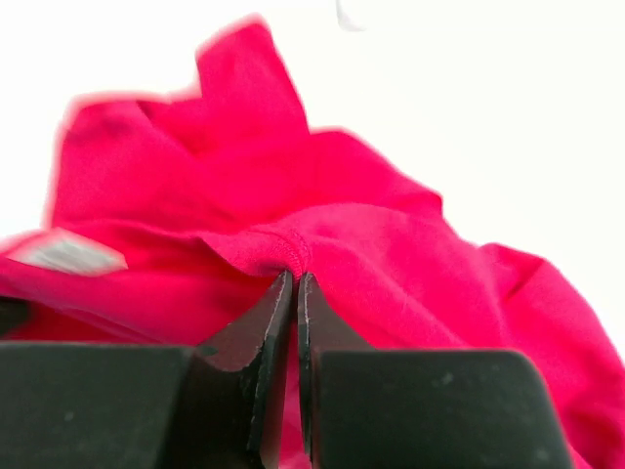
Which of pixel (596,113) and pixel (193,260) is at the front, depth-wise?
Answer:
Pixel (193,260).
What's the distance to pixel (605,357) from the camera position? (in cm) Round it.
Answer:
The camera is 23 cm from pixel (605,357).
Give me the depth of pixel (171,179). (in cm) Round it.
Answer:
Its depth is about 22 cm.
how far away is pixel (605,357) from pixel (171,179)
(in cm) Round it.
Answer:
roughly 28 cm
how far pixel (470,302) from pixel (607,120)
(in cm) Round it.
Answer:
approx 26 cm
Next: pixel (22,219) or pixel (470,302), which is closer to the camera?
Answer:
Pixel (470,302) is closest.
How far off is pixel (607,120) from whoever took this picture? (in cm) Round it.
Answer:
The camera is 33 cm from pixel (607,120).
